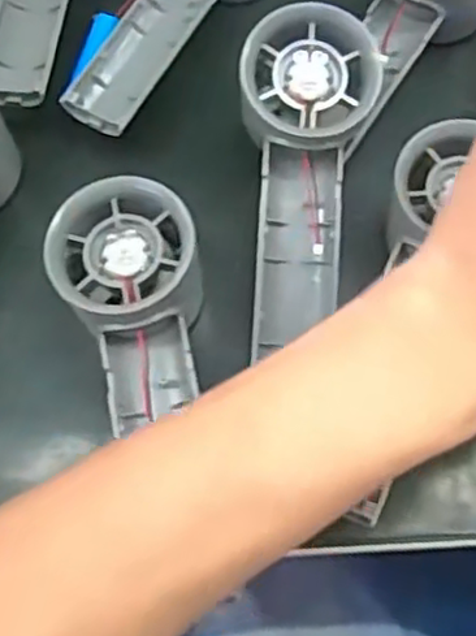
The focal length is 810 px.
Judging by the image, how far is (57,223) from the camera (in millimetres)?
318

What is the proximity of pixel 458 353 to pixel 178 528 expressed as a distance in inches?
3.57

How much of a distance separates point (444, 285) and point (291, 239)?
0.119 metres

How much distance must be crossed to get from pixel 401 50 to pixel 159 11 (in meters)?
0.121

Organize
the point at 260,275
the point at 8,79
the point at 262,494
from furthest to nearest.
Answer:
the point at 8,79 → the point at 260,275 → the point at 262,494

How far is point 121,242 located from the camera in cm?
32.7

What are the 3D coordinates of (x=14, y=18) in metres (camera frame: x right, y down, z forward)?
(-0.109, -0.146, 0.382)

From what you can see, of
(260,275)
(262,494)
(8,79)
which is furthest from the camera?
(8,79)

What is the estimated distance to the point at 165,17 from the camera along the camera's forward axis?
0.385 m

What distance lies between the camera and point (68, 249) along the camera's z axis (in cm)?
32.6

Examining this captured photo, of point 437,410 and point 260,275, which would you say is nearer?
point 437,410

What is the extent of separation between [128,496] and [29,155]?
210mm

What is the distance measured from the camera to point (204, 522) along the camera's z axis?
0.746 feet

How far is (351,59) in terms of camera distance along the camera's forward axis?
0.326 metres

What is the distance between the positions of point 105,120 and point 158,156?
0.043 metres

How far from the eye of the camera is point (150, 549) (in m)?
0.225

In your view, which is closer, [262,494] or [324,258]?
[262,494]

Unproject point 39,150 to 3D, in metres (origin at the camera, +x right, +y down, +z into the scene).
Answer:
(-0.095, -0.081, 0.385)

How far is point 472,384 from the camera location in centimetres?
23.4

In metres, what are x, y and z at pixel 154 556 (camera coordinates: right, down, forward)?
(-0.022, 0.061, 0.225)

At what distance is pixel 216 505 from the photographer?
0.748 ft
